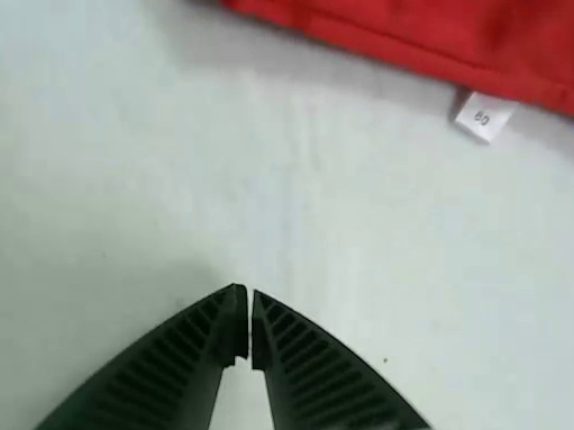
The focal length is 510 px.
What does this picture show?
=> A dark ribbed two-fingered gripper points over a pale surface, with a piece of red fabric with a small white tag at the top right.
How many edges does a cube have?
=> Twelve edges
Camera-to-point at (54, 208) range?
=> 124 millimetres.
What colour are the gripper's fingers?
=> The gripper's fingers are black.
Taking depth into account, what's the distance between the point at (56, 330) and the point at (54, 208)?
=> They're about 30 millimetres apart.
Depth to the folded red shirt at (411, 17), please.
=> Depth: 131 millimetres.
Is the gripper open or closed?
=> Closed, or very nearly so
I'd like the distance from the camera to the point at (56, 330).
=> The camera is 122 millimetres from the point at (56, 330).
